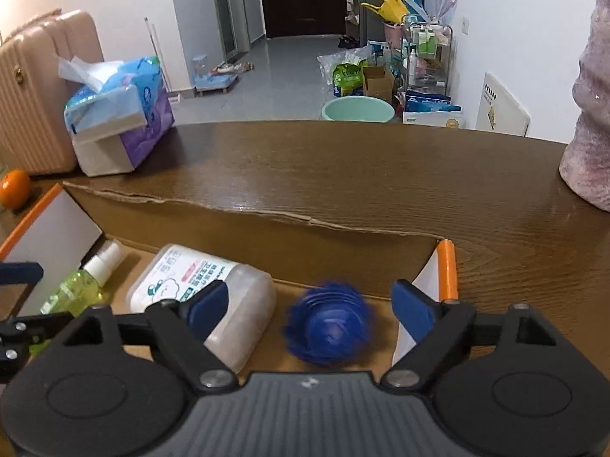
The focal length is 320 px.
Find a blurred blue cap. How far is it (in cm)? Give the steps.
Position in the image: (329, 327)
Endpoints: (287, 320), (371, 328)
Size in pixels = √((371 − 287)² + (328 − 320)²) = 84 px
Real size ≈ 5.0 cm
Depth = focal length × real size ÷ size in pixels = 320 × 5.0 ÷ 84 = 19.0 cm
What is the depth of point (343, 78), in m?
2.126
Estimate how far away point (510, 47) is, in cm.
82.0
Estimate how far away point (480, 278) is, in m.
0.214
